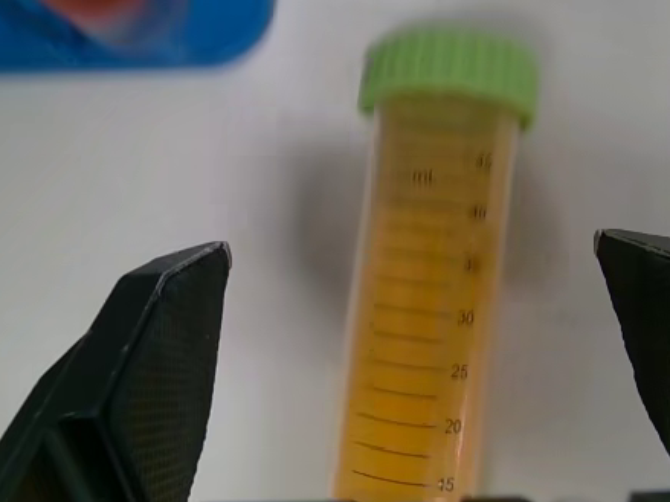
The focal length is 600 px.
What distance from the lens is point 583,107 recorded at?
12.2 centimetres

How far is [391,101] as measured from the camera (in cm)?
11.3

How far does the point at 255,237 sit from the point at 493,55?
65 millimetres

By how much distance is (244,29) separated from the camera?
145 millimetres

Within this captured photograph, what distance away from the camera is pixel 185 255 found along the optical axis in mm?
93

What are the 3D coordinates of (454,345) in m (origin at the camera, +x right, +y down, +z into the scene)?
(0.021, 0.017, 0.108)

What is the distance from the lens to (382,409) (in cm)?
11.0

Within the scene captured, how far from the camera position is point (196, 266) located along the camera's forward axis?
9.1cm

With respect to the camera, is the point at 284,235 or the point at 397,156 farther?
the point at 284,235

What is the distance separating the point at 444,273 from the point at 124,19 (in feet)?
0.316

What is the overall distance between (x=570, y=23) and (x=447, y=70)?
40 mm

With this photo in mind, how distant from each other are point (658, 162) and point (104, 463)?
11.0cm

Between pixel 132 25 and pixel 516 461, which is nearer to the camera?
pixel 516 461

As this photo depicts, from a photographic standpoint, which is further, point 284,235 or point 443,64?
point 284,235

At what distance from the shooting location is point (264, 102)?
14.4 centimetres

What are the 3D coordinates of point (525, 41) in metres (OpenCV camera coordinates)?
(0.042, -0.046, 0.128)

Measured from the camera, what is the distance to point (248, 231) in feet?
0.459

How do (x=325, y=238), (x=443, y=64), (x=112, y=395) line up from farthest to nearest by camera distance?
(x=325, y=238), (x=443, y=64), (x=112, y=395)

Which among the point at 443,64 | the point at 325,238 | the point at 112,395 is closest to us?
the point at 112,395

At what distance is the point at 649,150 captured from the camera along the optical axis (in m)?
0.117

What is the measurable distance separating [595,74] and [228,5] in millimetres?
87

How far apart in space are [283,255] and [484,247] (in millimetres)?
47

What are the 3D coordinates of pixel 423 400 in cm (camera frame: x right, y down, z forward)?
(1.6, 2.7, 10.8)
